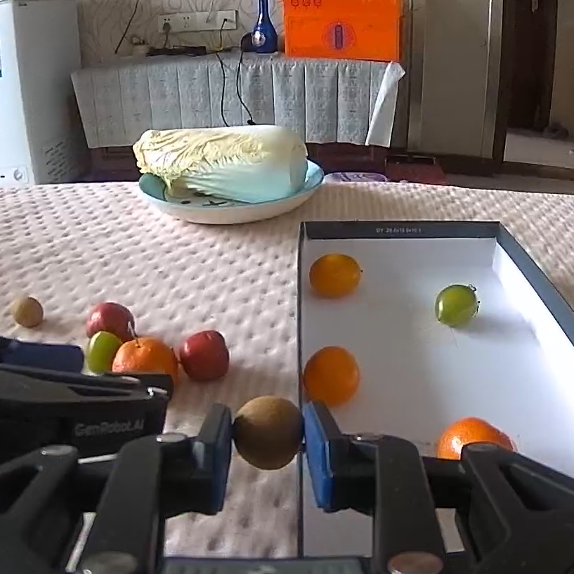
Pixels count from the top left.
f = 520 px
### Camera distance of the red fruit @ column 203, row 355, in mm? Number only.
304

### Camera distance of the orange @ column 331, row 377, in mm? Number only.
278

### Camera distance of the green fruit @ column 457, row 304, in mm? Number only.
338

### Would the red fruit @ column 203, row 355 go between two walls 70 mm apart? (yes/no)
yes

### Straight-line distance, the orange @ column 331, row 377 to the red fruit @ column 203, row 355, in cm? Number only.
7.7

